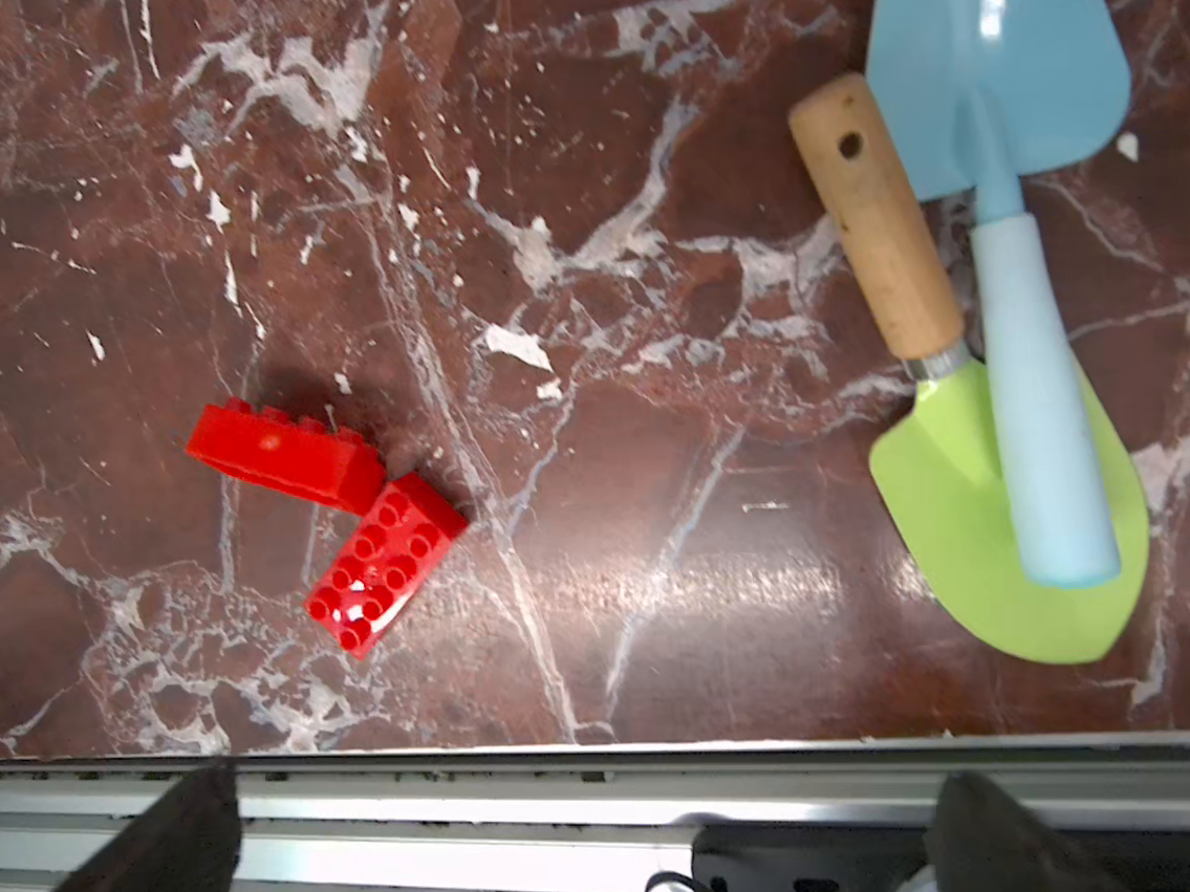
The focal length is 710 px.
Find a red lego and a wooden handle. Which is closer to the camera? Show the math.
Red lego: at (408, 531), depth ≈ 26.5 cm
Wooden handle: at (835, 121), depth ≈ 19.6 cm
Comparison: 19.6 < 26.5
Answer: wooden handle
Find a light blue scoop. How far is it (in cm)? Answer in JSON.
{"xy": [995, 56], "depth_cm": 20.9}
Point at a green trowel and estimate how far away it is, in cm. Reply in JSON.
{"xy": [932, 461], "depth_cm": 22.8}
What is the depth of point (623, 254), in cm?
25.1
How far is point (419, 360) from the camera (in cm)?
27.4
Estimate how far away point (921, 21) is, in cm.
20.8
